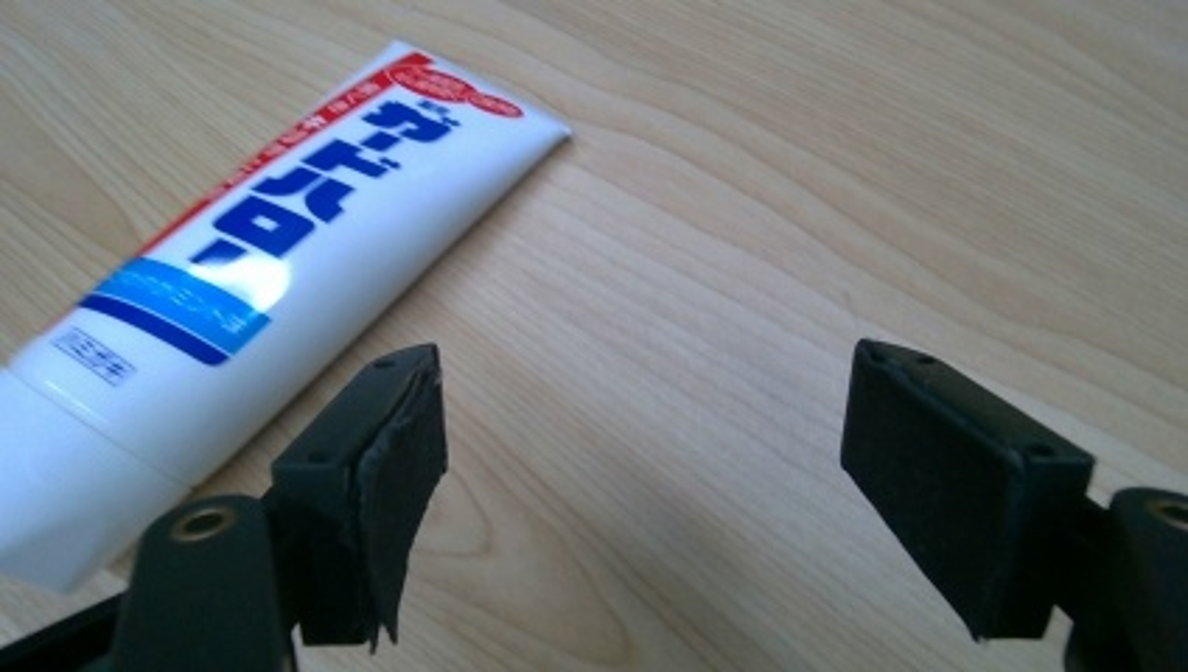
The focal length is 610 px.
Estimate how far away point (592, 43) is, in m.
0.195
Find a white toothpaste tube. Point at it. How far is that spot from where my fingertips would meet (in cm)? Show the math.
Where the fingertips would meet: at (641, 371), depth ≈ 11.2 cm
White toothpaste tube: at (186, 348), depth ≈ 11.5 cm
Forward = object depth - fingertip depth = 11.5 - 11.2 = 0.3 cm
Right of the fingertips ≈ -8.6 cm
Down from the fingertips ≈ -0.4 cm
Total distance = √(forward² + right² + down²) = √(0.3² + (-8.6)² + (-0.4)²) = 8.6 cm
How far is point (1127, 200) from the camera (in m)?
0.176
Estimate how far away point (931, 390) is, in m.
0.077
